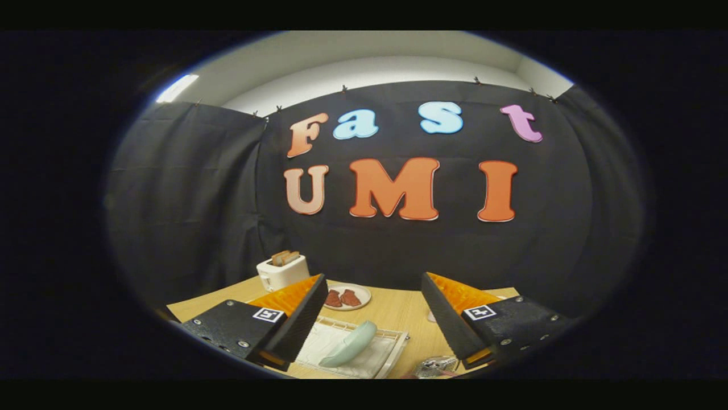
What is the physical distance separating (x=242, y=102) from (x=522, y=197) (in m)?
2.212

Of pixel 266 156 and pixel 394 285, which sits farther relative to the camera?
pixel 266 156

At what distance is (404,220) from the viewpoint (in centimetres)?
68.3

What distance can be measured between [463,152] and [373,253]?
0.568 m

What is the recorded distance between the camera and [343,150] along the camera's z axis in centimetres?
74.5

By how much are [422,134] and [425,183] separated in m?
0.221

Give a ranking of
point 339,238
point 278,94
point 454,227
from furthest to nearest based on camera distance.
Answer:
1. point 278,94
2. point 339,238
3. point 454,227

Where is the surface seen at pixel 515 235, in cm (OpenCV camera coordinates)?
(54.9, 9.9, 53.6)

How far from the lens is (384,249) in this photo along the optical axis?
72.0 centimetres

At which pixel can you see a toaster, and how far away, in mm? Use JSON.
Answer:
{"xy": [281, 270], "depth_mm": 547}

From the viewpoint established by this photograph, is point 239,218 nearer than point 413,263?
No

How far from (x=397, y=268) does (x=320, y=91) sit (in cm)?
116.9

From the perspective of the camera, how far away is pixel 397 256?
27.65 inches

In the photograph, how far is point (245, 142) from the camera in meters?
0.825

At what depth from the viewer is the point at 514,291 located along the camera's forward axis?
49.2cm

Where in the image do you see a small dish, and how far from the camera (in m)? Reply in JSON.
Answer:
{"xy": [364, 295], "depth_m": 0.625}

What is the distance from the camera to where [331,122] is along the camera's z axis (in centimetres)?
75.6

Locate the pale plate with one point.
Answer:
[350, 344]

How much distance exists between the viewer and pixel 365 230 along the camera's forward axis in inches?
29.25

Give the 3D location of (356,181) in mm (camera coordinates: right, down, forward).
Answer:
(-49, -143, 735)
